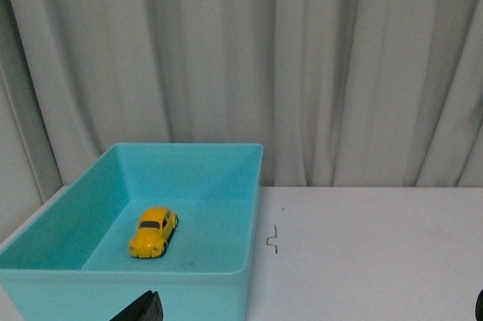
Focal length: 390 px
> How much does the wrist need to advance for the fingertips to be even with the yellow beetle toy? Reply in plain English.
Roughly 35.6 cm ahead of the tips.
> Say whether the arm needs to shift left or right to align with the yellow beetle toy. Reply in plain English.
Hmm, left.
